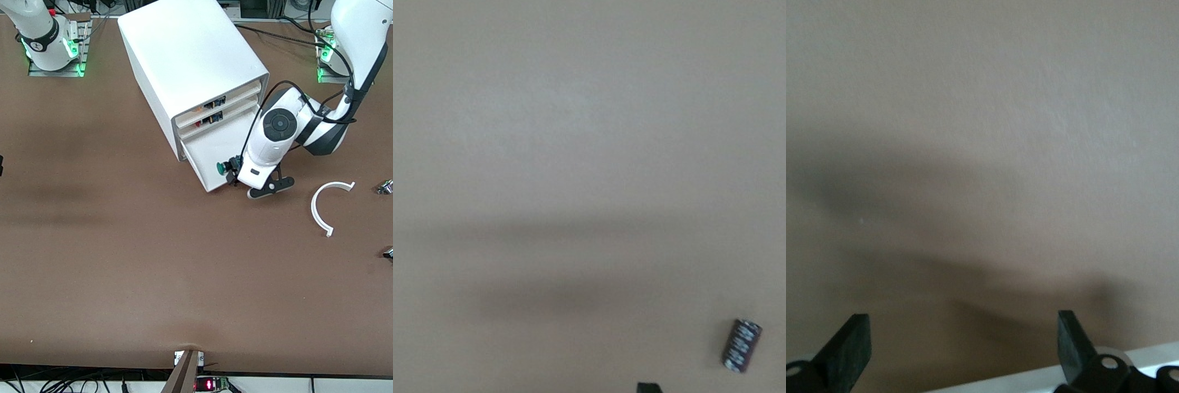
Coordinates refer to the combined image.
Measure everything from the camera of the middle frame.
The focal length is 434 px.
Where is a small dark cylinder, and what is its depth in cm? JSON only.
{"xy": [741, 345], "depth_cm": 53.2}
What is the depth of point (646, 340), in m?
0.557
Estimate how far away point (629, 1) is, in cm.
48.7
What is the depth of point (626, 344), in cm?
55.8
